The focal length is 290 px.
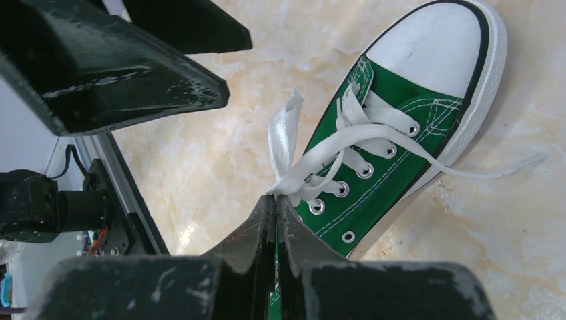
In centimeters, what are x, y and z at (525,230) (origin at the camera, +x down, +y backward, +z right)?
(3.9, -16.2, 13.8)

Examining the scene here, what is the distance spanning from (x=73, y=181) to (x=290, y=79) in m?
0.528

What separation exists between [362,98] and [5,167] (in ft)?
2.620

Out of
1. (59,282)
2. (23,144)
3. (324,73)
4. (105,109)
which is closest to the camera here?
(59,282)

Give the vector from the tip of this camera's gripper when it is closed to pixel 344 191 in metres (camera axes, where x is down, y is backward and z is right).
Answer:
(-0.003, -0.019, 0.039)

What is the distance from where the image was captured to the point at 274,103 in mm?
283

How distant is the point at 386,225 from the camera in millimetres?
209

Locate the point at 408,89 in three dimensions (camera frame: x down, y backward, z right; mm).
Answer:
(-41, -164, 72)

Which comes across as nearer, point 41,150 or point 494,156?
point 494,156

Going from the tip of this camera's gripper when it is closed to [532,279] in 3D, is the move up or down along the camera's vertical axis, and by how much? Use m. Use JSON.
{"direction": "down", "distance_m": 0.045}

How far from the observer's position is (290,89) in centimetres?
27.3

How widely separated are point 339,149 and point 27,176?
1.398 ft

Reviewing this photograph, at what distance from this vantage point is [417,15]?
0.565 ft

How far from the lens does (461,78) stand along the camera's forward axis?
154 mm

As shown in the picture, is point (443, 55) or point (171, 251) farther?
point (171, 251)

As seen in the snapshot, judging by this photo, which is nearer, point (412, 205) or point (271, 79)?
point (412, 205)

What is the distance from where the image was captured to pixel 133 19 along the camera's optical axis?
18.4 cm

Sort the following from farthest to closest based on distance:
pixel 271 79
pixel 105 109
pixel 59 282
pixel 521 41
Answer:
pixel 271 79
pixel 521 41
pixel 105 109
pixel 59 282

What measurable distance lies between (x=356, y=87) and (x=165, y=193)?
295 mm

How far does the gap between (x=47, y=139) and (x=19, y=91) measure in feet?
2.182

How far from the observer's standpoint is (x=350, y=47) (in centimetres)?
24.0

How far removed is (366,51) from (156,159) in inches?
12.64

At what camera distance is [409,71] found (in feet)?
0.543

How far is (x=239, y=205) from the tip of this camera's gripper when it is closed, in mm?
157

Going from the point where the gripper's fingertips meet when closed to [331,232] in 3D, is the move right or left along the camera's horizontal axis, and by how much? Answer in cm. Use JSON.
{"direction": "right", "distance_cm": 3.3}

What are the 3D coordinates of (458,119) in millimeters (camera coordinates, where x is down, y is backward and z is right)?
(-23, -158, 97)

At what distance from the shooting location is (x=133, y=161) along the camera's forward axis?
444mm
